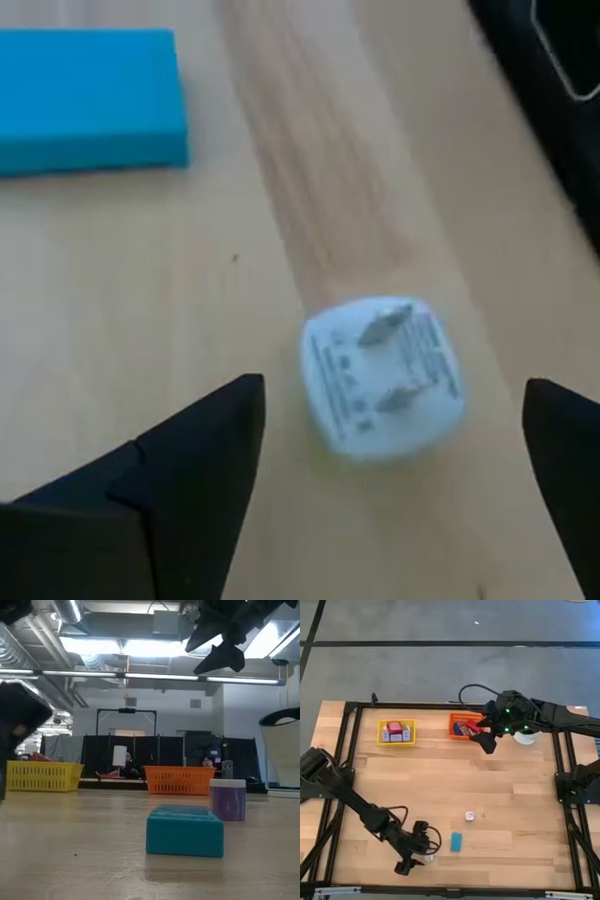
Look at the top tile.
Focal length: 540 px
You're looking through the wrist camera. How would you move to aim straight at the teal rectangular block at pixel (47, 102)?
0.083 m to the left; 0.057 m up
How much farther forward along the gripper's pointing direction is the teal rectangular block at pixel (47, 102) than the fingertips?
About 0.045 m
